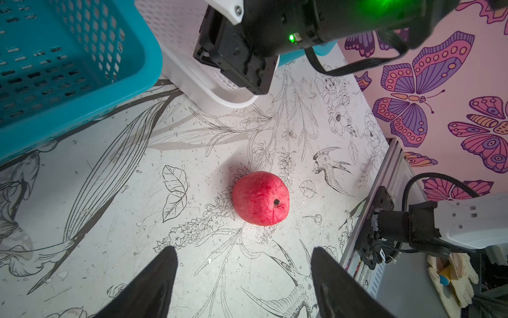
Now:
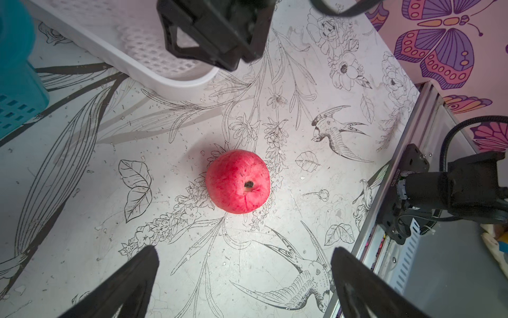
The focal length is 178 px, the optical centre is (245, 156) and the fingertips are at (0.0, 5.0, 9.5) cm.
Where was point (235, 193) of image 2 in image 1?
[267, 207]
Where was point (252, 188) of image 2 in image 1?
[278, 205]
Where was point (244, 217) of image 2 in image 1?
[257, 230]
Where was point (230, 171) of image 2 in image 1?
[265, 189]
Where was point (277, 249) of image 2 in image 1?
[280, 262]
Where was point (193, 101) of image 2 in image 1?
[227, 124]
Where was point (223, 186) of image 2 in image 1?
[257, 200]
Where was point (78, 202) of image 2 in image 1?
[125, 197]
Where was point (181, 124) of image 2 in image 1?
[216, 142]
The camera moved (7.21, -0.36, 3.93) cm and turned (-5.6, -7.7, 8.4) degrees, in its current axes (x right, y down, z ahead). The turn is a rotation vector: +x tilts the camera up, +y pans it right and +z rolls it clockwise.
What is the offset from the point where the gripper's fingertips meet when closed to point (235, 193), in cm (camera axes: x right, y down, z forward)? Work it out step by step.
Match in image 1: (267, 207)
Lens distortion: small
Without the rotation = (267, 207) rotated by (5.6, 7.7, -8.4) degrees = (297, 184)
Shift in x = 297 - 235 = 62 px
Pixels from centre = 297 - 245 = 52 px
Depth = (focal length * move right - pixels from centre * move ahead) / shift = (178 * 7.21 - 52 * 3.93) / 62 = (1283.38 - 204.36) / 62 = 1079.02 / 62 = 17.4 cm
Right of the camera ~ -1.0 cm
Down from the camera ~ 3.4 cm
Offset = (right, down, depth) - fingertips = (-1.0, 3.4, 17.4) - (0.0, 5.0, 9.5) = (-1.0, -1.6, 7.9) cm
Between the fingers? no
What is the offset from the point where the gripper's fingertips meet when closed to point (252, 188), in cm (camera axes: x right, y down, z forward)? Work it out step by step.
Match in image 1: (278, 205)
Lens distortion: small
Without the rotation = (278, 205) rotated by (5.6, 7.7, -8.4) degrees = (308, 181)
Shift in x = 308 - 252 = 56 px
Pixels from centre = 308 - 245 = 63 px
Depth = (focal length * move right - pixels from centre * move ahead) / shift = (178 * 7.21 - 63 * 3.93) / 56 = (1283.38 - 247.59) / 56 = 1035.79 / 56 = 18.5 cm
Right of the camera = (x - centre x) * depth / focal length = (252 - 245) * 18.5 / 178 = 0.7 cm
Down from the camera = (y - centre y) * depth / focal length = (188 - 156) * 18.5 / 178 = 3.3 cm
Offset = (right, down, depth) - fingertips = (0.7, 3.3, 18.5) - (0.0, 5.0, 9.5) = (0.7, -1.7, 9.0) cm
Between the fingers? no
